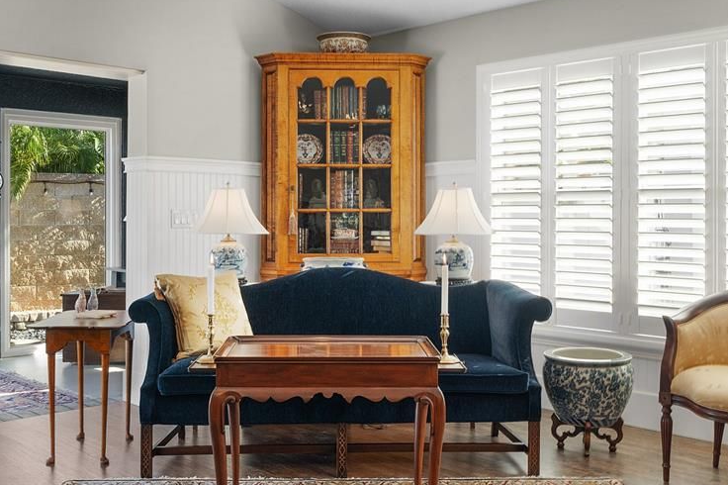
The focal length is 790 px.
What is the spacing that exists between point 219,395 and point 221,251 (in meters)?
1.89

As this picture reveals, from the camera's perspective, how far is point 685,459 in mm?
3946

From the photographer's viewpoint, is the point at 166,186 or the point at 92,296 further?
the point at 166,186

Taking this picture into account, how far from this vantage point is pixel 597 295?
467cm

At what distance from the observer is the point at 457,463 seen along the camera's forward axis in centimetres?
388

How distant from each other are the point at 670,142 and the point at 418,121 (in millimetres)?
1690

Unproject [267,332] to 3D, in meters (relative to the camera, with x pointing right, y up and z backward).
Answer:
(-0.54, -0.50, -4.35)

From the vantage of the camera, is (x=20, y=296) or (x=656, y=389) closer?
(x=656, y=389)

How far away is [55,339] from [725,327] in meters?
3.24

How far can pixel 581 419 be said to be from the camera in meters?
3.99

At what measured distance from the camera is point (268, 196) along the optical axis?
17.5ft

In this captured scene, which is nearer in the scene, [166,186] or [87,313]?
[87,313]

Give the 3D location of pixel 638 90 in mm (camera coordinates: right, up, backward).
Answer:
(1556, 861, -4489)

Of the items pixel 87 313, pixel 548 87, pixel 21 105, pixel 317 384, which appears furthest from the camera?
pixel 21 105

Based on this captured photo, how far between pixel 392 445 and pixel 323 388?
40.1 inches

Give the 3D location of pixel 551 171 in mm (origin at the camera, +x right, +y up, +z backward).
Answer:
(1149, 434, -4847)

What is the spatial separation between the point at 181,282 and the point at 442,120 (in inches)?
91.8

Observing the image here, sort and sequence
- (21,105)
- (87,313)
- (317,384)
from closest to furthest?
1. (317,384)
2. (87,313)
3. (21,105)

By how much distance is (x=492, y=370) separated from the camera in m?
3.72

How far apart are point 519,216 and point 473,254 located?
0.42 m

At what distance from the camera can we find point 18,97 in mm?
6763

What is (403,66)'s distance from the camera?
5.30m

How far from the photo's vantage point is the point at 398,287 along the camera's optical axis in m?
4.44
